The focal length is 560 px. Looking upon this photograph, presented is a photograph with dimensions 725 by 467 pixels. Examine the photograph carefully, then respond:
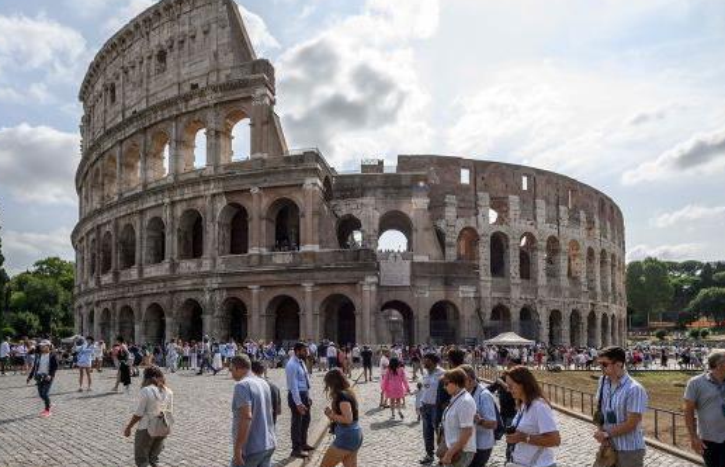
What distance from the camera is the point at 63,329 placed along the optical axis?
57323 millimetres

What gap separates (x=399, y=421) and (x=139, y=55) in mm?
31588

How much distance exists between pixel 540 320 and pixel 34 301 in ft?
163

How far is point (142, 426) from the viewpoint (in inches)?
233

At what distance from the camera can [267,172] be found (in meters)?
27.7

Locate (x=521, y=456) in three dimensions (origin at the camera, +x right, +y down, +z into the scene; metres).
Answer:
(1.17, 1.64, 4.01)

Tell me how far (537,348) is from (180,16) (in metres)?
27.2

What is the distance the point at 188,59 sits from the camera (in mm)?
32336

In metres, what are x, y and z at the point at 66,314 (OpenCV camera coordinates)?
(-30.85, 8.51, 59.55)

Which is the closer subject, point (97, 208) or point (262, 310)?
point (262, 310)

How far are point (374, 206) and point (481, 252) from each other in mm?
7050

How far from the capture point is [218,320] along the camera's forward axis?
27547 millimetres

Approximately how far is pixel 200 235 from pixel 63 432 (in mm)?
23445

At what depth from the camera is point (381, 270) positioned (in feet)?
93.4

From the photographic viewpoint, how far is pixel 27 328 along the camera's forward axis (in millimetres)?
50553

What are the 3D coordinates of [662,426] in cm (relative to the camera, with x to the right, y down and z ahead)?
(584, 376, 1053)

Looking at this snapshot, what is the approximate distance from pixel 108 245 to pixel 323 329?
16127 millimetres

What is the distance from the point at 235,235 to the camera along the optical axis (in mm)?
31313

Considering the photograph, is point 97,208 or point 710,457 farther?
point 97,208

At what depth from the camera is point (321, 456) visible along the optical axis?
7.92m

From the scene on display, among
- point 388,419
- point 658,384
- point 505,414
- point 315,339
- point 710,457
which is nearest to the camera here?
point 710,457

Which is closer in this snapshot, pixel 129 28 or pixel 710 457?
pixel 710 457

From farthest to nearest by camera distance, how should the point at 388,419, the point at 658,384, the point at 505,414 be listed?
the point at 658,384 > the point at 388,419 > the point at 505,414
